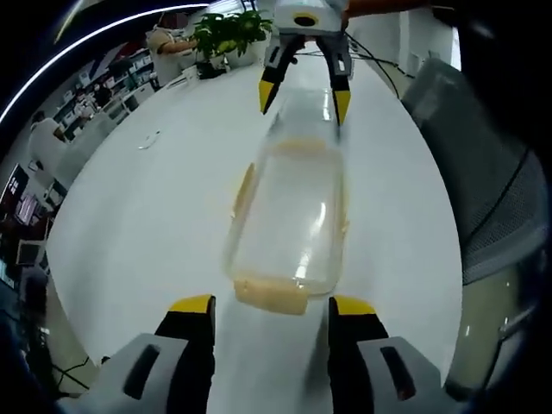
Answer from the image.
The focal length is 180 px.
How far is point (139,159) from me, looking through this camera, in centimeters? 31.5 centimeters
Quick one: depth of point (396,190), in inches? 7.2 inches
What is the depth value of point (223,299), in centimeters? 15.1 centimeters
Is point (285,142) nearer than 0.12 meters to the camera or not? no
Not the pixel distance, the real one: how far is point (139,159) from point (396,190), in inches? 18.7 inches
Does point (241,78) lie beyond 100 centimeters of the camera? no
